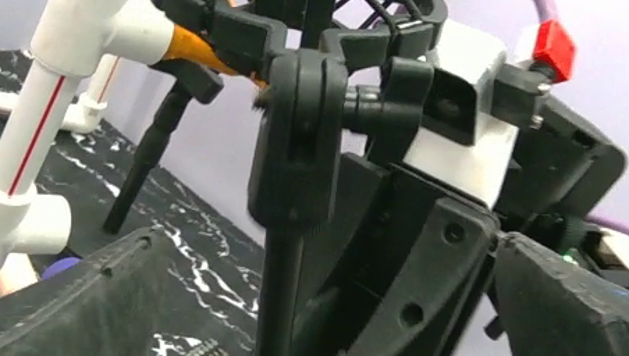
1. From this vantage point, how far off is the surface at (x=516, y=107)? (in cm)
About 21.3 cm
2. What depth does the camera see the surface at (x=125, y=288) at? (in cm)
About 12.5 cm
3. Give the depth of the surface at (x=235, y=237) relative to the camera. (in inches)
About 30.5 in
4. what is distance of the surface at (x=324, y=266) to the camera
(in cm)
About 22.2 cm
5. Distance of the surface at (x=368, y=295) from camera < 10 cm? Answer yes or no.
No
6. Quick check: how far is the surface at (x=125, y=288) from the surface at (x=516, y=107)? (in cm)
About 14.9 cm
